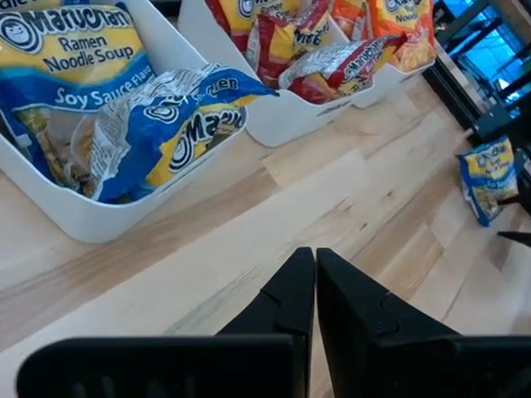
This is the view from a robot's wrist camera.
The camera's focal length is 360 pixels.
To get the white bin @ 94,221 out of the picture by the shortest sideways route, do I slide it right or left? Left.
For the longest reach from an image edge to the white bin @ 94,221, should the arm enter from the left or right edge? Right.
